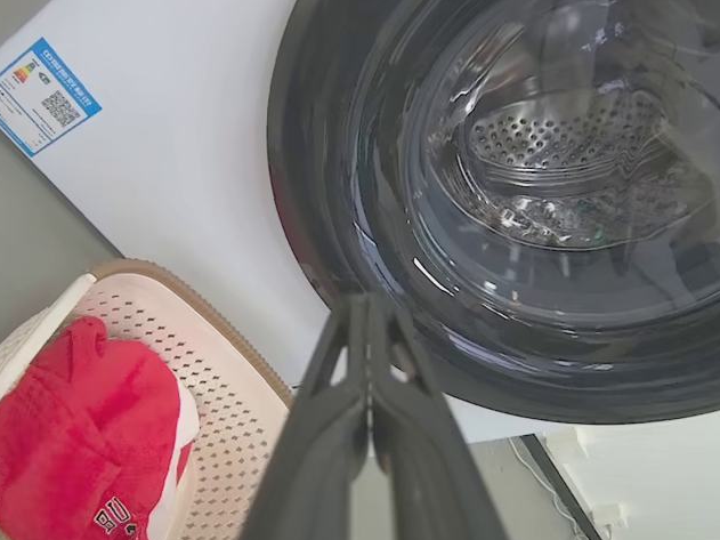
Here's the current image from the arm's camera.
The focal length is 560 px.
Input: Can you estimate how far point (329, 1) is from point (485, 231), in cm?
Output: 24.2 cm
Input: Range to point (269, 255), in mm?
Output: 527 mm
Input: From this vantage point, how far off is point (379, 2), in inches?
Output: 13.2 in
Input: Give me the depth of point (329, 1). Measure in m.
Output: 0.338 m
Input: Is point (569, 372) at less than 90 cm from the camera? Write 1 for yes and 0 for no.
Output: 1
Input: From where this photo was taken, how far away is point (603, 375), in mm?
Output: 501 mm
